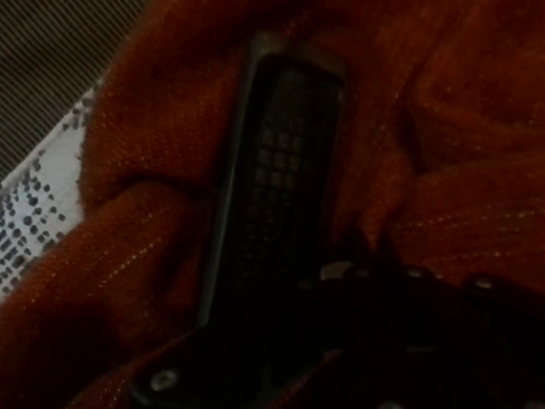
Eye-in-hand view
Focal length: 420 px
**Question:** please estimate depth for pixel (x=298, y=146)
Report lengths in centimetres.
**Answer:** Its depth is about 18.5 cm.

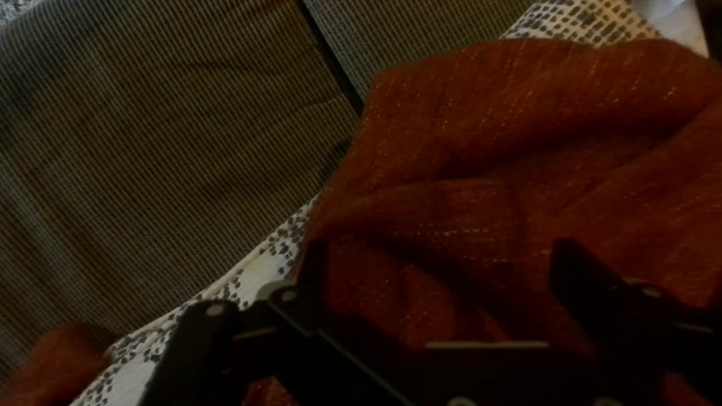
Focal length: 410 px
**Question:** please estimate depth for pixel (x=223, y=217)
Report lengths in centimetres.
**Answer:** Its depth is about 43.2 cm.

